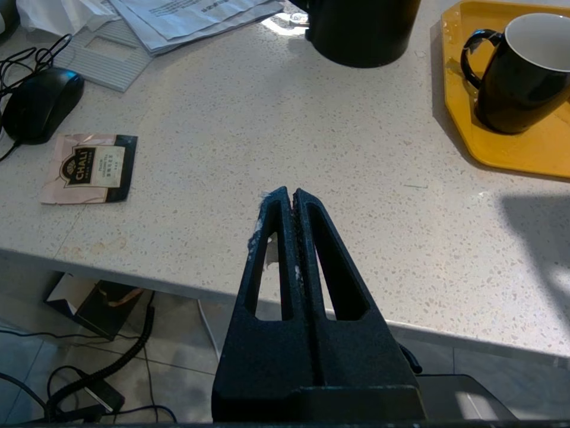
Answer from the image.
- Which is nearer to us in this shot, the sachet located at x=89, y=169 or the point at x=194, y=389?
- The sachet located at x=89, y=169
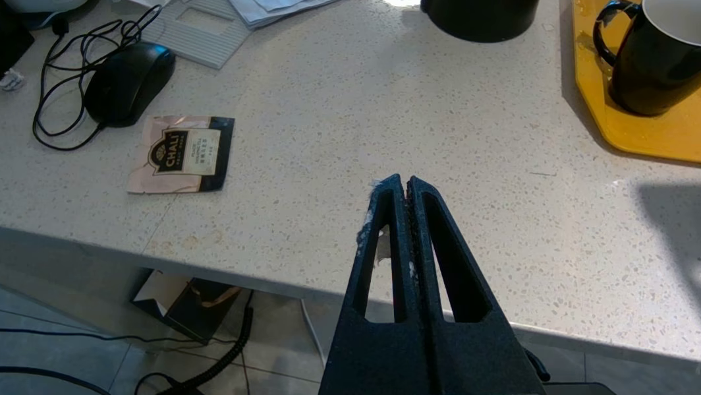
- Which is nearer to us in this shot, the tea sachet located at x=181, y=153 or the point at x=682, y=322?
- The point at x=682, y=322
